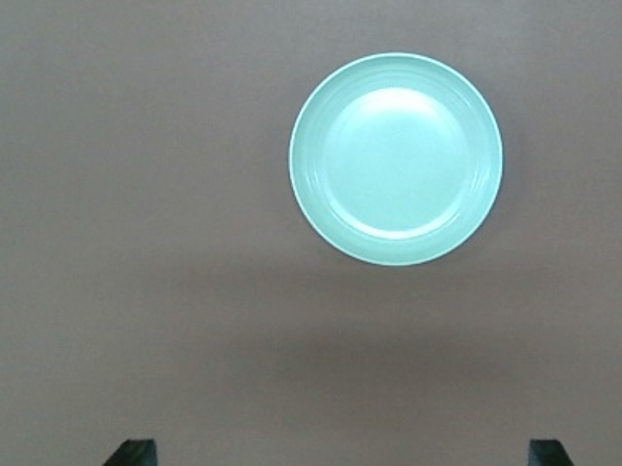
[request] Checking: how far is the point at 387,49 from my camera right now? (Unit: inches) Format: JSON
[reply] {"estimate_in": 22.9}
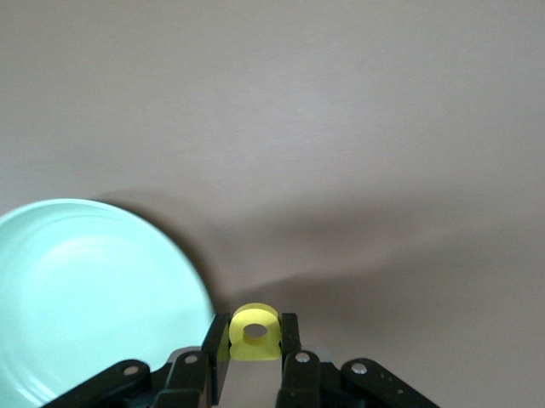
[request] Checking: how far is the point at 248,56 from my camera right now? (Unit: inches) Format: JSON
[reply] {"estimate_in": 9.0}
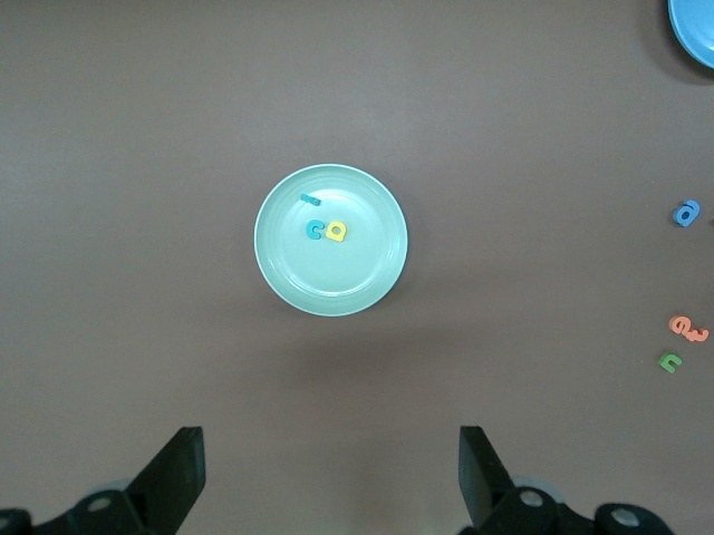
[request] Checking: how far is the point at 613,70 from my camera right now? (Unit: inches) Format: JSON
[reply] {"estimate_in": 21.4}
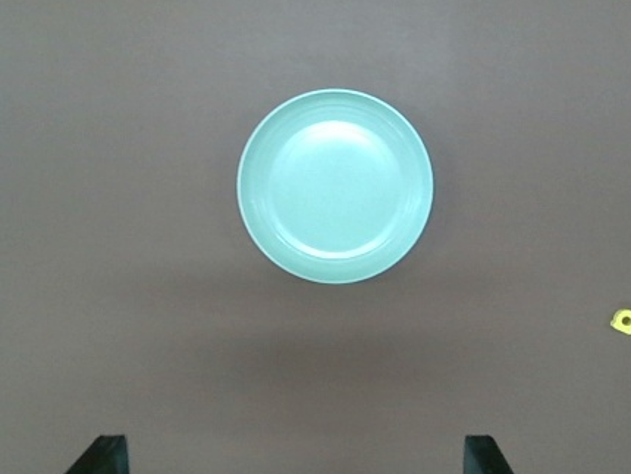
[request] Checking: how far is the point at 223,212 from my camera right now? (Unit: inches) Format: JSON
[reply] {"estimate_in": 23.9}
